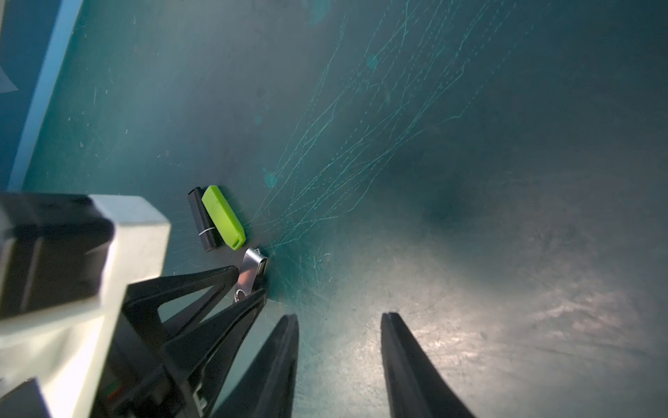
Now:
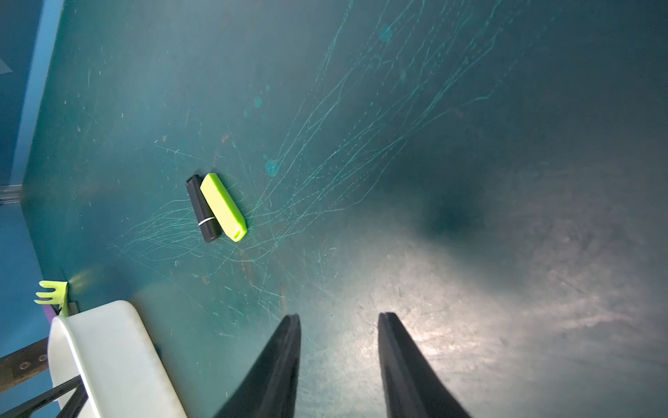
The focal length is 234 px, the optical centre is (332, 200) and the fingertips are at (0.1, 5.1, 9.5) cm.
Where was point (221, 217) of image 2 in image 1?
[221, 227]
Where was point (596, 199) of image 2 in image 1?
[553, 202]
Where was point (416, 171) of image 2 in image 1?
[401, 181]
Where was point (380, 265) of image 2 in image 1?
[371, 269]
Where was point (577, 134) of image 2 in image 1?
[534, 148]
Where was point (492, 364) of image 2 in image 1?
[474, 358]
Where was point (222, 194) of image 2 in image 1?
[222, 205]
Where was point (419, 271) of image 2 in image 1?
[406, 273]
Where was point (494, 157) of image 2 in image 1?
[468, 168]
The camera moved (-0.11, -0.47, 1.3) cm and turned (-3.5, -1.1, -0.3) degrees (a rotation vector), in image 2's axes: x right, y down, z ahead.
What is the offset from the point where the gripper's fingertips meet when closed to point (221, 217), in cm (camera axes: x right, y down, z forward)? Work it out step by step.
Same point in image 1: (221, 227)
Lens distortion: small
Without the rotation = (221, 227) rotated by (3.5, 1.1, 0.3) degrees = (227, 212)
Parallax in x = 227 - 221 = 6 px, too small to triangulate
Depth ≈ 19.9 cm
Right of the camera ≈ -9.5 cm
Down from the camera ≈ 1.3 cm
Offset = (right, down, depth) - fingertips = (-9.5, 1.3, 19.9) - (0.1, 5.1, 9.5) = (-9.6, -3.8, 10.4) cm
Between the fingers? no
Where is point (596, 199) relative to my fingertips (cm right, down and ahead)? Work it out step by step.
Same point in image 1: (553, 202)
Lens distortion: small
Without the rotation = (553, 202) rotated by (3.5, 1.1, 0.3) degrees = (562, 189)
Parallax in x = 562 - 596 = -34 px
Pixels from centre = 562 - 332 = 230 px
Depth = (focal length × move right - pixels from centre × move ahead) / parallax = (234 × (-0.11) - 230 × 1.3) / (-34) = (-25.74 - 299) / (-34) = -324.74 / (-34) = 9.6 cm
Right of the camera = (x - centre x) × depth / focal length = (596 - 332) × 9.6 / 234 = 10.8 cm
Down from the camera = (y - centre y) × depth / focal length = (199 - 200) × 9.6 / 234 = 0.0 cm
Offset = (right, down, depth) - fingertips = (10.8, 0.0, 9.6) - (0.1, 5.1, 9.5) = (10.7, -5.1, 0.1) cm
Between the fingers? no
